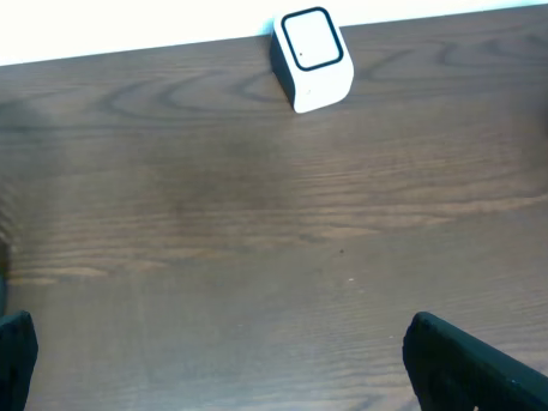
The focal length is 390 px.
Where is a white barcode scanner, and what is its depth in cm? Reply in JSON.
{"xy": [312, 62], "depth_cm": 52.4}
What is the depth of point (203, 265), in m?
0.480
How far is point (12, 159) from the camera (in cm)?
53.8
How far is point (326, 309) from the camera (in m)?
0.459
